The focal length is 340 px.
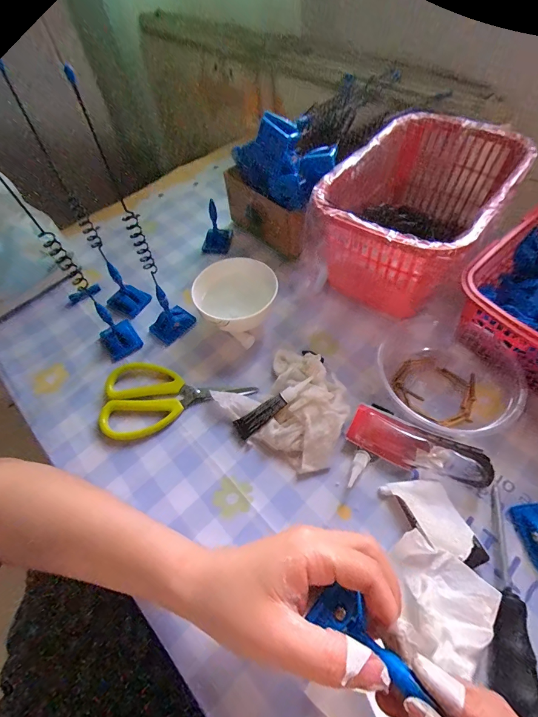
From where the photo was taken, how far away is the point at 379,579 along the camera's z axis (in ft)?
0.56

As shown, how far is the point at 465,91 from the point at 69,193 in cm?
49.1

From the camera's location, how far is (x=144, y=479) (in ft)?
0.97

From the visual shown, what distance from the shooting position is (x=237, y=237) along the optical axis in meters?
0.46

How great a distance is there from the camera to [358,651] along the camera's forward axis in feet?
0.51

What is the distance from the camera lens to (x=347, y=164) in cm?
34.6

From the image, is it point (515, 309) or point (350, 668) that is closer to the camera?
point (350, 668)

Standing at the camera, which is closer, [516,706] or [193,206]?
[516,706]

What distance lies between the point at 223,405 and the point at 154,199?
370mm

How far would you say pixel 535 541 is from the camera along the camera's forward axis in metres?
0.24

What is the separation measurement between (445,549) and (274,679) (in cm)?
14.5

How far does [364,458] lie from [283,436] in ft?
0.23

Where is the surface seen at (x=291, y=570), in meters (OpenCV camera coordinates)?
(0.012, 0.109, 0.174)

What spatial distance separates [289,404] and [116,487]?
167 mm

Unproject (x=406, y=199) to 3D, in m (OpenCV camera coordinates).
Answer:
(0.186, -0.215, 0.457)

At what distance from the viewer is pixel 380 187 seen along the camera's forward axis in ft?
1.37

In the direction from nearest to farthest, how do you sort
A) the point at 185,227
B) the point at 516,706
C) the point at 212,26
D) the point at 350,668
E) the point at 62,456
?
the point at 350,668, the point at 516,706, the point at 62,456, the point at 185,227, the point at 212,26

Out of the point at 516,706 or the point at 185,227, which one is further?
the point at 185,227

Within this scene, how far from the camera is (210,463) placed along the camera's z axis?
30.0cm

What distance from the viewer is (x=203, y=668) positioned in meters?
0.23

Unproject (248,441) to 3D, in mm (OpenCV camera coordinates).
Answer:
(-18, 74, 305)

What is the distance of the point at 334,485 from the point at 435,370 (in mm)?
151

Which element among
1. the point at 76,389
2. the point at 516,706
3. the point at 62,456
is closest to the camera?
the point at 516,706
